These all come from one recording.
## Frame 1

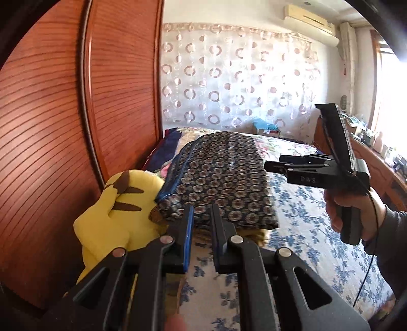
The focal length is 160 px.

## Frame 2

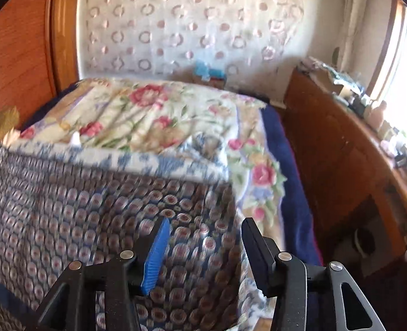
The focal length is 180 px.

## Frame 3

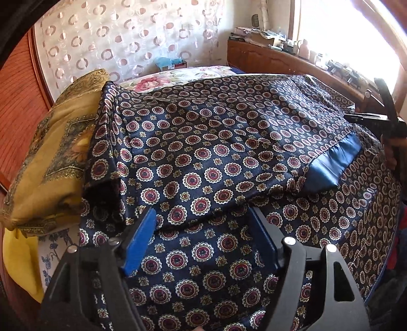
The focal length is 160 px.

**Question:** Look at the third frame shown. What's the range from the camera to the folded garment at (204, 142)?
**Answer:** 17.2 cm

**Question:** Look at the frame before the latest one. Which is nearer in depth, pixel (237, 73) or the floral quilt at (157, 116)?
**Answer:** The floral quilt at (157, 116)

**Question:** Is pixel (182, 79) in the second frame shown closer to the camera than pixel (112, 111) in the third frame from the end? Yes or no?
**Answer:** No

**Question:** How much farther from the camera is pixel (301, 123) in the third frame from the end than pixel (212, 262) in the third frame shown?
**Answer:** 173.4 cm

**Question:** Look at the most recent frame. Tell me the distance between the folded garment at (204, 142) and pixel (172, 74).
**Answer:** 118.4 cm

